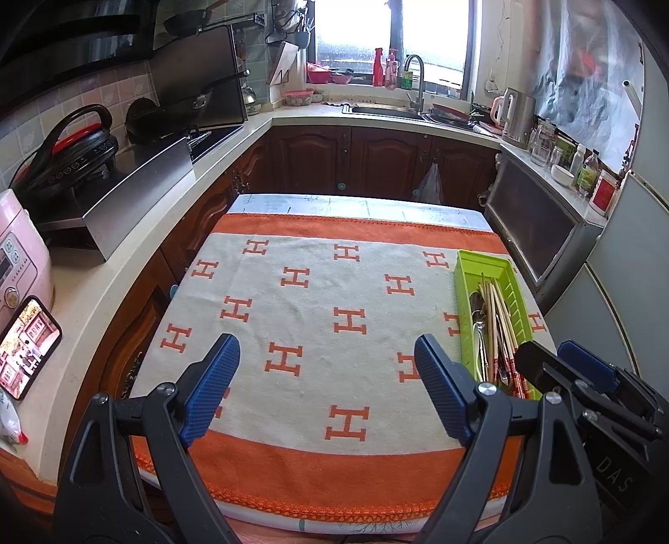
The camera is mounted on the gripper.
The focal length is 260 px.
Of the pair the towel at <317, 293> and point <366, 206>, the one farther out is point <366, 206>.
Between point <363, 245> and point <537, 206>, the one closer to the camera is point <363, 245>.
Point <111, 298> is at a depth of 27.4 cm.
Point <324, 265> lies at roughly 45.1 cm from the camera.
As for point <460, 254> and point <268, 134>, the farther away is point <268, 134>.
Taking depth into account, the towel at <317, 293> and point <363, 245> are 14.8 cm apart.
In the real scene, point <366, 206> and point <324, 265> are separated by 22.9 cm, point to point.
